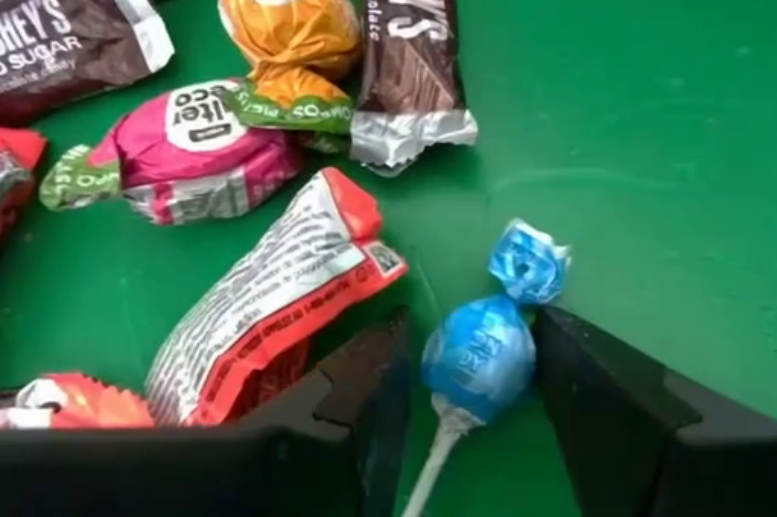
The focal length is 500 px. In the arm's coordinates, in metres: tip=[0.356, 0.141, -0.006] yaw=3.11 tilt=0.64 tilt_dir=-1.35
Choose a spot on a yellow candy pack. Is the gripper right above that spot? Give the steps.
Yellow candy pack: at (288, 15)
Spot straight below the gripper: (476, 331)
Gap right in the image ≈ -0.037 m
Gap up in the image ≈ 0.066 m
Image right, in the arm's axes = (cos(yaw), sin(yaw)) = (cos(3.11), sin(3.11)) = (-1.000, 0.032)
Image up, in the arm's axes = (-sin(yaw), cos(yaw)) = (-0.032, -1.000)
Move = gap right · image right + gap up · image up = -0.037 · (-1.000, 0.032) + 0.066 · (-0.032, -1.000) = (0.035, -0.067) m
Goal = tip + move = (0.356, 0.141) + (0.035, -0.067) = (0.391, 0.074) m
Length of the move = √(0.035² + (-0.067)²) = 0.076 m
Lined up (within 0.02 m)? 0.076 ≥ 0.02, so no
